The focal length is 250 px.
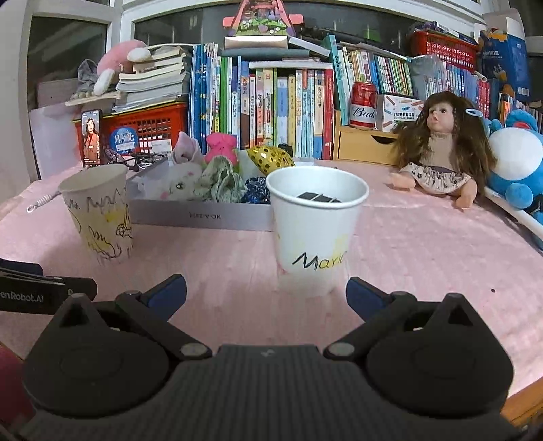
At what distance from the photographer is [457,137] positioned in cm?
37.2

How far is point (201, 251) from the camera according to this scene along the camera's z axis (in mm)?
248

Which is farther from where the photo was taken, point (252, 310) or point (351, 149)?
point (351, 149)

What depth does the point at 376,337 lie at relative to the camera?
6.2cm

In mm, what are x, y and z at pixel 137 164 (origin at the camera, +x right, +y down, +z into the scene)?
(-295, -117, 510)

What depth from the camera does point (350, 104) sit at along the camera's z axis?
576 mm

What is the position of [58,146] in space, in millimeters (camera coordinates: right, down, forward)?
(-594, -196, 511)

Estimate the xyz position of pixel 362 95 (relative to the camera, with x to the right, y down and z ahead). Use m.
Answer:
(0.214, -0.277, 0.505)

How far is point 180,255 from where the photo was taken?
24.0 cm

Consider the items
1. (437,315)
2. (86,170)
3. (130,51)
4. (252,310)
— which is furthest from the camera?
(130,51)

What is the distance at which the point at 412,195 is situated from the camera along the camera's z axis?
39.7 centimetres

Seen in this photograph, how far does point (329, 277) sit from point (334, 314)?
29 millimetres

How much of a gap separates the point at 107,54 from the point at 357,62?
0.666 meters

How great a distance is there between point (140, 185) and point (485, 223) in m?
0.559

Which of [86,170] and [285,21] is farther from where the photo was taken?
[285,21]

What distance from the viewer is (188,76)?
51.7 cm

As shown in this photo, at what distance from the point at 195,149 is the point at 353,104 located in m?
0.380

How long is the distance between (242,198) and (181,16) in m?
0.841

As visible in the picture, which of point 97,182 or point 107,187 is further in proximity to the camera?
point 97,182

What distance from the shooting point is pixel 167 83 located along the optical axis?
1.654 ft

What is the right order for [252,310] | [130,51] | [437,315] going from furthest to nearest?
1. [130,51]
2. [252,310]
3. [437,315]

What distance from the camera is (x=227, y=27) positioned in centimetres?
56.4

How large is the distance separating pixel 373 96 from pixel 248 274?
505mm
